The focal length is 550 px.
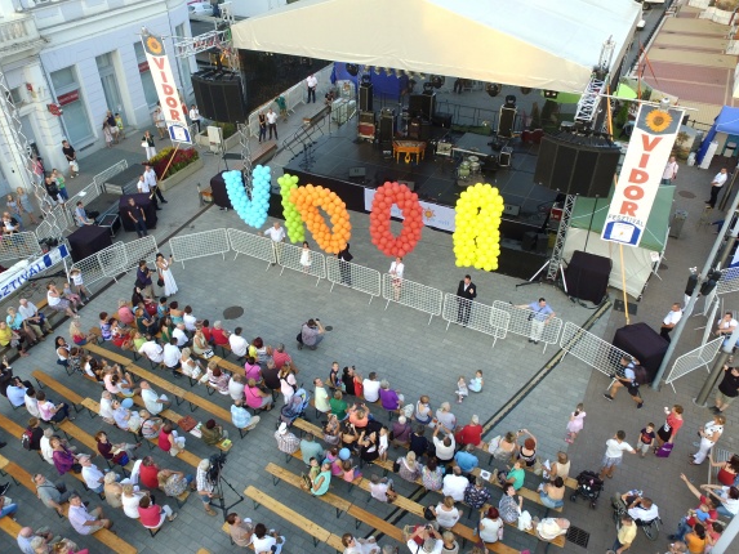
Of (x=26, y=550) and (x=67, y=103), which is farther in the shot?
(x=67, y=103)

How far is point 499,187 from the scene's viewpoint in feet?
62.1

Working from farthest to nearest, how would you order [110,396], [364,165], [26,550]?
[364,165] > [110,396] > [26,550]

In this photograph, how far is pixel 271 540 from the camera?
8646 mm

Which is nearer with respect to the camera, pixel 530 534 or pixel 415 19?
pixel 530 534

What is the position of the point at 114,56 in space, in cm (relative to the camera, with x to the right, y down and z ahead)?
(-1117, -967, 2359)

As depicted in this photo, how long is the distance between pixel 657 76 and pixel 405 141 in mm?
19474

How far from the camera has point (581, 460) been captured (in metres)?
11.0

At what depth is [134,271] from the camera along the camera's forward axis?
16.4 m

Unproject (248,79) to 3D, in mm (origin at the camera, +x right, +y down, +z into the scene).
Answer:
(-3899, -6354, 17414)

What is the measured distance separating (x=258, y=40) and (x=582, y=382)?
13.0 meters

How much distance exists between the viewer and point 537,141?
70.8 feet

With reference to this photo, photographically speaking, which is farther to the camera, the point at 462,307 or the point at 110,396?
the point at 462,307

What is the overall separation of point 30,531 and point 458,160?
16944 millimetres

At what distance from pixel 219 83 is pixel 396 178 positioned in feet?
22.4

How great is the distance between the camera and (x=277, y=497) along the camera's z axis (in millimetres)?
10299

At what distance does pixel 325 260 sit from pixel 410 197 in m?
3.32

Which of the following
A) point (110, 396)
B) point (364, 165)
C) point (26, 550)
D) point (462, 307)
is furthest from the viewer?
point (364, 165)

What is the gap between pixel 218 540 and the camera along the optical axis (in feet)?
31.5

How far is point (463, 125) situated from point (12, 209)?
696 inches

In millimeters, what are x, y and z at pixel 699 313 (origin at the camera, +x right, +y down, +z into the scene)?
(8866, 986, 14873)

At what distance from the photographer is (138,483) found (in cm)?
987

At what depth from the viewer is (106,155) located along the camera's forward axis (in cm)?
2348
